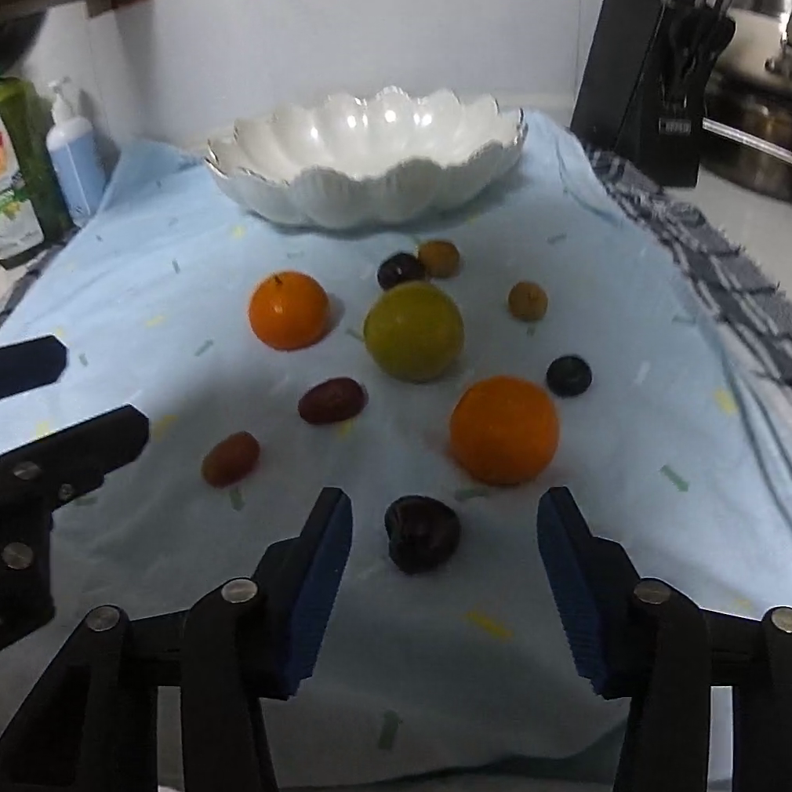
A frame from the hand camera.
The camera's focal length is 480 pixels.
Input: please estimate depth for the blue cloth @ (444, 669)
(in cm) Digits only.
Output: 13.3
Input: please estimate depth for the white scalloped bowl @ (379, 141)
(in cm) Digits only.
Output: 47.6
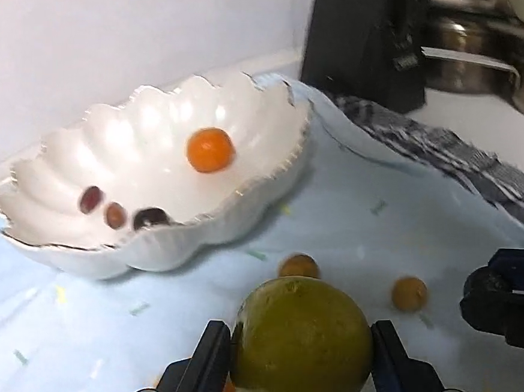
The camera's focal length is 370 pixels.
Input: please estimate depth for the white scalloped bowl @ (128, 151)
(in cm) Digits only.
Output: 36.3
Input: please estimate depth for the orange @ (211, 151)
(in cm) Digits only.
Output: 31.7
